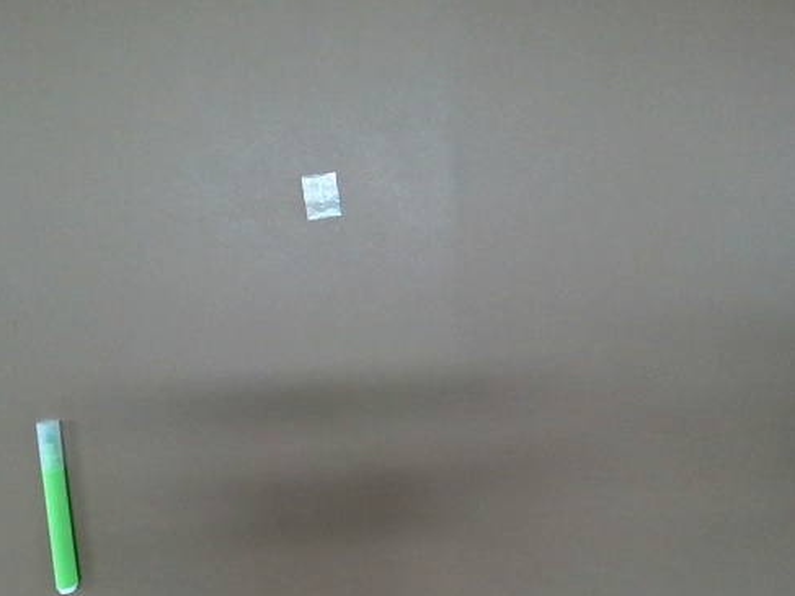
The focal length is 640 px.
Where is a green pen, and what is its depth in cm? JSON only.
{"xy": [49, 428], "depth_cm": 45.7}
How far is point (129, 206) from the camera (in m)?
0.433
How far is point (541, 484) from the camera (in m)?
0.473
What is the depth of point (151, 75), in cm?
41.9
